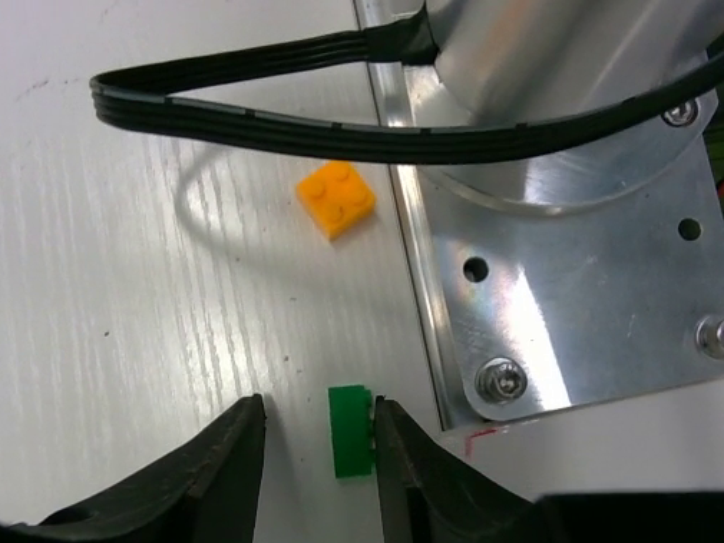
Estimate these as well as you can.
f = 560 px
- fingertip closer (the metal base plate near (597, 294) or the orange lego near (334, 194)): the orange lego
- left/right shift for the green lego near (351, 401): right: 1 cm
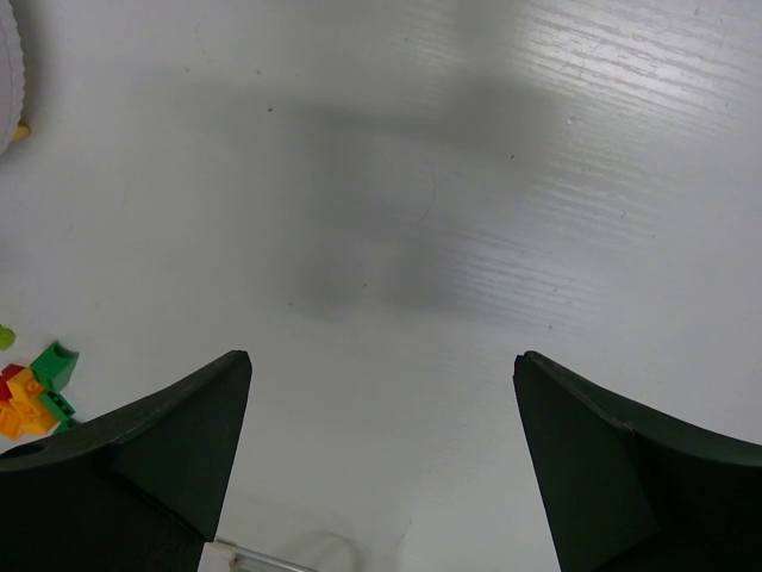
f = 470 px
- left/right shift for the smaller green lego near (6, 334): left: 23 cm
